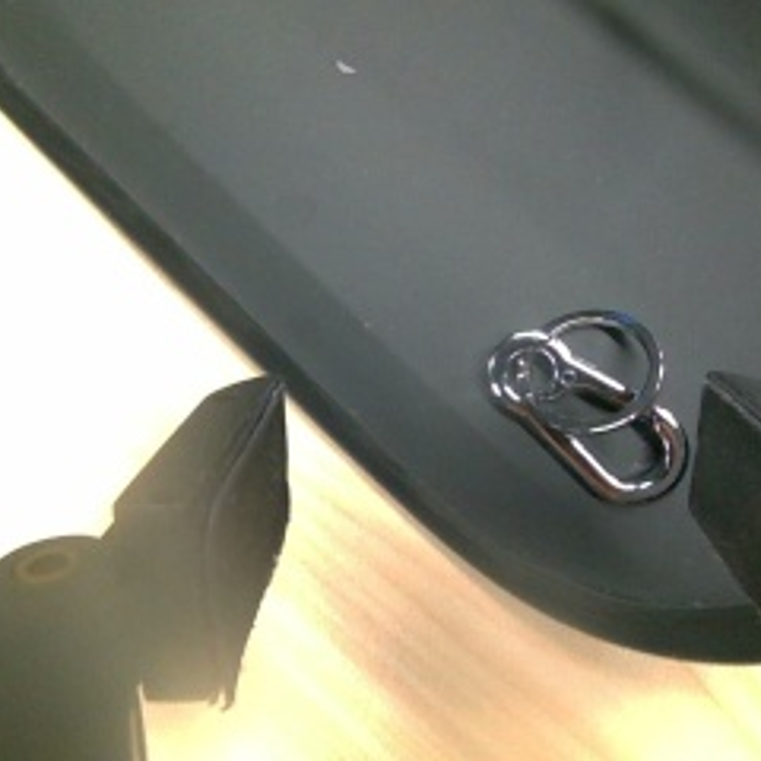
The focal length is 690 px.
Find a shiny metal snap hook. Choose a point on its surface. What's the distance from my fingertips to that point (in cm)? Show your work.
Where the fingertips would meet: at (484, 420), depth ≈ 11.2 cm
Shiny metal snap hook: at (556, 391), depth ≈ 15.5 cm
Ahead = object depth - fingertip depth = 15.5 - 11.2 = 4.3 cm
Right of the fingertips ≈ 2.0 cm
Down from the fingertips ≈ -0.4 cm
Distance = √(ahead² + right² + down²) = √(4.3² + 2.0² + (-0.4)²) = 4.8 cm
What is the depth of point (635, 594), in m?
0.155
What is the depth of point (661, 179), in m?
0.157
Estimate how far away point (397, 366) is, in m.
0.158
